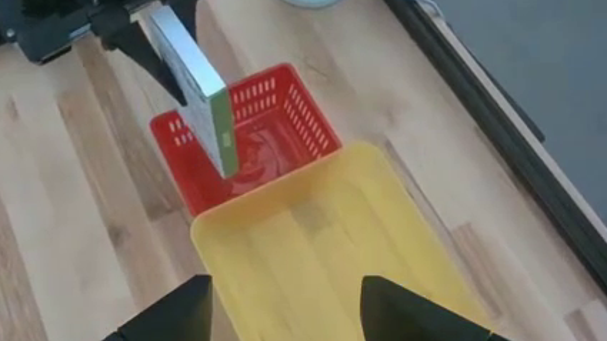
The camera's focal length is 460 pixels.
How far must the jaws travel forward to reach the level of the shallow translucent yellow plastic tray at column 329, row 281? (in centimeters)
29.8
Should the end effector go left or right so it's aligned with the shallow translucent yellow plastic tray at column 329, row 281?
right
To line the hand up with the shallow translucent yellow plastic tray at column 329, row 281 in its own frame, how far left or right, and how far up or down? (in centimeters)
7.1 to the right; 16.3 down
